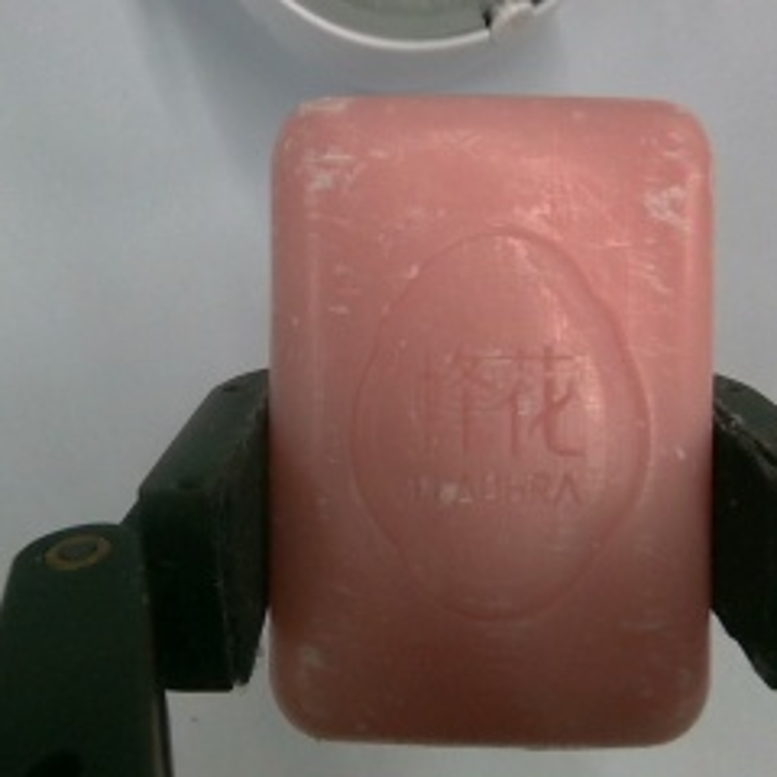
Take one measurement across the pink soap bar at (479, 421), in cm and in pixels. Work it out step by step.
Physical span: about 4.8 cm
Opposite edges: (273, 419), (707, 424)
Span in pixels = sqrt((707 - 273)^2 + (424 - 419)^2) = 434 px
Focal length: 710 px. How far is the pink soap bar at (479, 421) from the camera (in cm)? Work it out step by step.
Depth = focal length * physical span / span in pixels = 710 * 4.8 / 434 = 7.9 cm
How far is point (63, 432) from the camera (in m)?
0.18
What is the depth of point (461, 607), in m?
0.08
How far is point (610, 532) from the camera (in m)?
0.08
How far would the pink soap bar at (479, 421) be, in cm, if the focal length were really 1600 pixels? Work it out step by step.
Depth = focal length * physical span / span in pixels = 1600 * 4.8 / 434 = 17.7 cm
